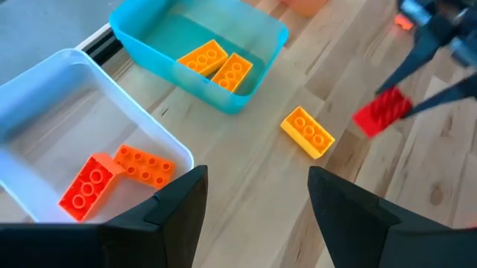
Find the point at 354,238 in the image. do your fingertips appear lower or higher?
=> higher
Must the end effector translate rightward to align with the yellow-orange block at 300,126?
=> yes
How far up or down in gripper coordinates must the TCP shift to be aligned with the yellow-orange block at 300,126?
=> 0.04 m down
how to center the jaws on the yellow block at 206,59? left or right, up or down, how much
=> 0.06 m left, 0.04 m up
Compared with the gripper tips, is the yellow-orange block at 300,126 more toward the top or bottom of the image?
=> top
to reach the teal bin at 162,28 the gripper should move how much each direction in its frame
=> 0.12 m left, 0.08 m up, 0.29 m forward
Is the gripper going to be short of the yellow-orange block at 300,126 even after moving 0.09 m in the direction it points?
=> yes
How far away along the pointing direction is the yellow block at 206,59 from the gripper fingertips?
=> approximately 0.24 m
